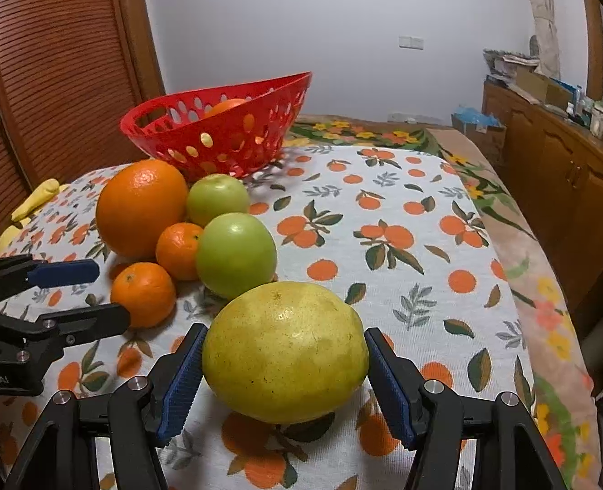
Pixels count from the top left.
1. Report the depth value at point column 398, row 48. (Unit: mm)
1540mm
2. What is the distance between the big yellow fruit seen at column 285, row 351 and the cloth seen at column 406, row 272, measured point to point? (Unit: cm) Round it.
13cm
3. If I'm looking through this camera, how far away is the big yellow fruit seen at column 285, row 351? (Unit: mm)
83mm
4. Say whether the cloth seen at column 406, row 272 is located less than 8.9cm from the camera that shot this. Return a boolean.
false
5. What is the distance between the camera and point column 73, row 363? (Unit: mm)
138mm
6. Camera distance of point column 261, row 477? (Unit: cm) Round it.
9cm
